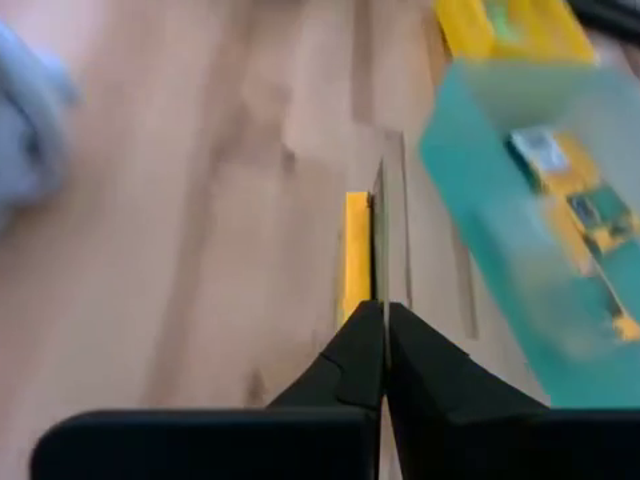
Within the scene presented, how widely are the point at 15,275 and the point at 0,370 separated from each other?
0.140 ft

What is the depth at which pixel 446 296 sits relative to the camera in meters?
0.259

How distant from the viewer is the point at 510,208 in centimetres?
24.7

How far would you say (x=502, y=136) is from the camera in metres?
0.352

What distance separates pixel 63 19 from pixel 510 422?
346 mm

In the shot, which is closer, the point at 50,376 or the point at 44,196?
the point at 50,376

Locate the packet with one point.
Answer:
(358, 254)

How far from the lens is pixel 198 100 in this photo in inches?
11.18

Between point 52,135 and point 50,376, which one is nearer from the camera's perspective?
point 50,376

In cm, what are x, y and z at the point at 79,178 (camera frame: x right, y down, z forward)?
(-12.7, -3.3, 23.3)

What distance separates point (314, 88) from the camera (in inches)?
12.63

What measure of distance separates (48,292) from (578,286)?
0.850ft

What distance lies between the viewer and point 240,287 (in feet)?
0.746

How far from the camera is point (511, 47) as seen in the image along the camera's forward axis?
330 mm

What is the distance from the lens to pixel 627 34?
522mm

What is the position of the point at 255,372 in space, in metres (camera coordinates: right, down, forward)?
(-0.031, 0.063, 0.207)

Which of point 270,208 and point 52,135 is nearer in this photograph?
point 52,135

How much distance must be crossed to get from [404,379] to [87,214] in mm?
202
